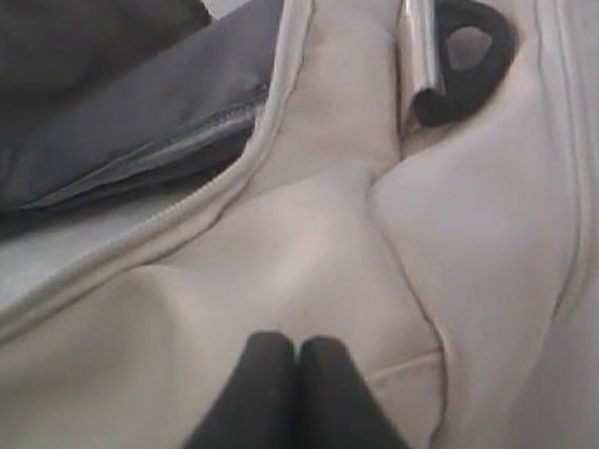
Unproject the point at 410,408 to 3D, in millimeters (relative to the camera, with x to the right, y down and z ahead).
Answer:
(21, 34, 161)

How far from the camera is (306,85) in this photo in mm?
235

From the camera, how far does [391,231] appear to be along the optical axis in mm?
171

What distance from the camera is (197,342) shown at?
0.173 meters

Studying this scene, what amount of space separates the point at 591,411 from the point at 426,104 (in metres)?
0.119

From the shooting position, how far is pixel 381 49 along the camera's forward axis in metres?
0.247

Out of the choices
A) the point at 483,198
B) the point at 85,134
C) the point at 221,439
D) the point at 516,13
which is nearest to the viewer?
the point at 221,439

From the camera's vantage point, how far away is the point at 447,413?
0.542ft

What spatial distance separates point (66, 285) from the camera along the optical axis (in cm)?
18.6

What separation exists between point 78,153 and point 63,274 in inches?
8.86

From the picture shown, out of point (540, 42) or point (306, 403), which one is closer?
point (306, 403)

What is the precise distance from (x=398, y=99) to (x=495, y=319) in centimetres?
9.1

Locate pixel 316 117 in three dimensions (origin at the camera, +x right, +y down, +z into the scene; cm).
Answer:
(0.5, -2.9, 22.9)

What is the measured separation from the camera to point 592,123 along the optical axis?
0.662ft

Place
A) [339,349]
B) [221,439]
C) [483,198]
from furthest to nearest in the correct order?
[483,198] > [339,349] > [221,439]

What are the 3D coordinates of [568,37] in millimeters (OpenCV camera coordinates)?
(69, -48, 219)

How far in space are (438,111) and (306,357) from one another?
12.7cm

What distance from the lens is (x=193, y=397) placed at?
6.78 inches

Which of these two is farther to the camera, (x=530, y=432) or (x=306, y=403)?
(x=530, y=432)

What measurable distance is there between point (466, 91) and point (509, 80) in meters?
0.011

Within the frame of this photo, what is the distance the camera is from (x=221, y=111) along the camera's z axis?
1.189ft

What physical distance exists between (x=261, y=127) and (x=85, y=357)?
7.1 cm
